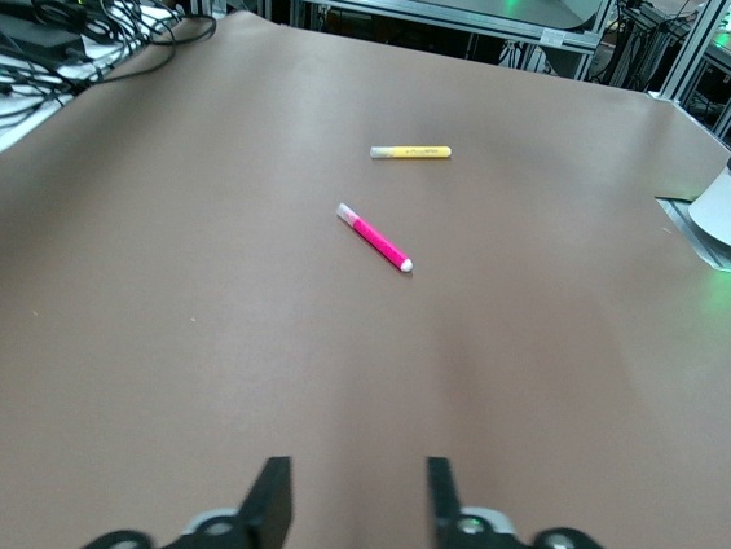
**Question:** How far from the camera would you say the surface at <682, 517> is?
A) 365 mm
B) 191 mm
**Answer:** A

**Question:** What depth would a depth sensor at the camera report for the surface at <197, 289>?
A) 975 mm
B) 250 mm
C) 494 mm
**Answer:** C

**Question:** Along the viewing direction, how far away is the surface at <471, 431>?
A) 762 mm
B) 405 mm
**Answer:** B

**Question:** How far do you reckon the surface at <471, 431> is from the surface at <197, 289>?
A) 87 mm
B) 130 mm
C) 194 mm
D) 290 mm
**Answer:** D

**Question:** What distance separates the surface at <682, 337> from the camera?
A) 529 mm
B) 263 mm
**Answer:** A

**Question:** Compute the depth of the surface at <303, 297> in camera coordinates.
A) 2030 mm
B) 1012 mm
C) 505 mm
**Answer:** C

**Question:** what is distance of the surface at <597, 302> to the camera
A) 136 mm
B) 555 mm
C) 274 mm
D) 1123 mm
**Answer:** B

